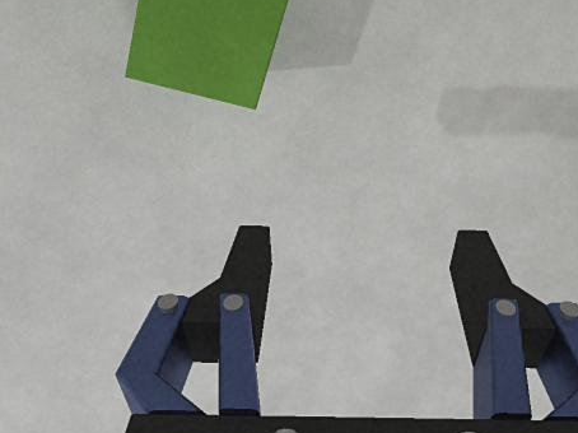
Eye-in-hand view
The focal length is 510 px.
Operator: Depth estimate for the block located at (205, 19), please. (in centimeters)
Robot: 16.2
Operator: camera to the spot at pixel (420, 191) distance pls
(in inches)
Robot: 10.4
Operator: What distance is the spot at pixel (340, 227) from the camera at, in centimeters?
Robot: 26.9
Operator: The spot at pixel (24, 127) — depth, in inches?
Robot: 8.6
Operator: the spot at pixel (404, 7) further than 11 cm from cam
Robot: yes
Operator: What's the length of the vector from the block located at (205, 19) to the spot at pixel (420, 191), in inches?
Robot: 5.8
